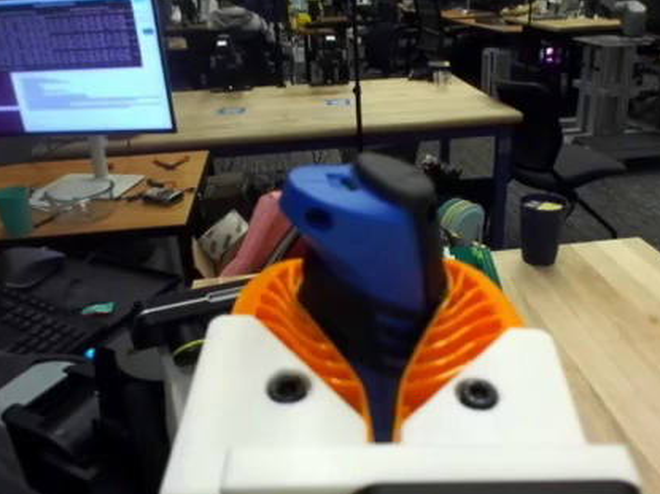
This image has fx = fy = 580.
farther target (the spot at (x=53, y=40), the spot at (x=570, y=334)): spot at (x=53, y=40)
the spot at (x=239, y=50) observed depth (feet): 10.0
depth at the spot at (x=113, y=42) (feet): 4.8
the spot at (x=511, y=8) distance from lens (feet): 17.8
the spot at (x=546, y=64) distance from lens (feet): 14.8
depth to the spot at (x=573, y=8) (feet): 14.5
